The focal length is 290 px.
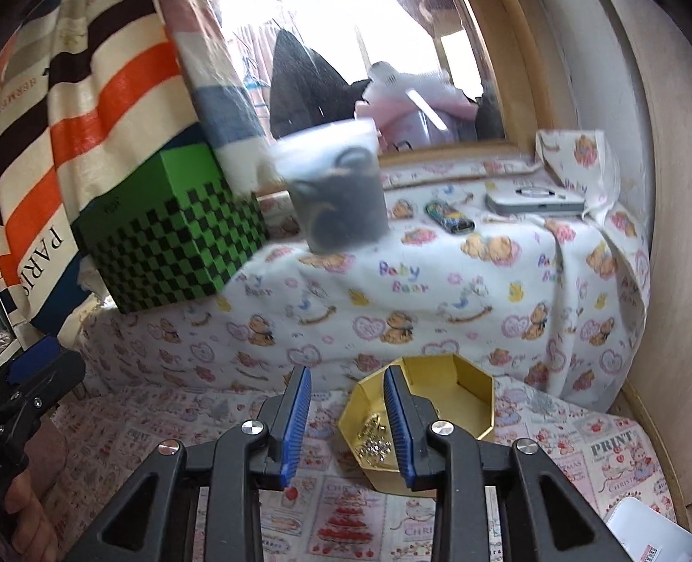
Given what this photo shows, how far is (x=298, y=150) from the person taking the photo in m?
0.202

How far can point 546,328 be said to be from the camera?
0.721ft

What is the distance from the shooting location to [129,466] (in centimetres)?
21.0

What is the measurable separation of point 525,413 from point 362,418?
0.155 meters

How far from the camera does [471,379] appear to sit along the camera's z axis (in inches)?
8.75

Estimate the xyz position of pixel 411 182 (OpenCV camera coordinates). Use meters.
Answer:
(0.071, -0.109, 0.295)

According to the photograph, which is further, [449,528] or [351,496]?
[351,496]

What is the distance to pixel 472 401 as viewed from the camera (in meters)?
0.221

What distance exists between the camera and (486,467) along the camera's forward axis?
6.1 centimetres

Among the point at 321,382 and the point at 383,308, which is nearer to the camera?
the point at 383,308

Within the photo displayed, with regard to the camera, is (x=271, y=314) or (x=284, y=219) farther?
(x=284, y=219)

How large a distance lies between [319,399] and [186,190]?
0.792 feet

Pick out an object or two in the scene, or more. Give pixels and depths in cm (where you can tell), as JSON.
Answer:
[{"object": "small colourful case", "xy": [449, 216], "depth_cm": 23.3}, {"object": "gold octagonal box", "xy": [445, 400], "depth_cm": 23.5}, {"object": "green checkered box", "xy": [171, 246], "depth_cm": 21.5}, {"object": "white card", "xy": [649, 545]}, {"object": "bear-print cloth", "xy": [440, 284], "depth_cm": 21.2}]

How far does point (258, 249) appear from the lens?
1.033ft

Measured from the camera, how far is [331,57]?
0.620 m

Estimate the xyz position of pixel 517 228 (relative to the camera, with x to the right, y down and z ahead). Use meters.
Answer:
(0.136, -0.044, 0.195)

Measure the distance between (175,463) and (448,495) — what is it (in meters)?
0.069

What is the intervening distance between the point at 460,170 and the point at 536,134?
0.114 metres
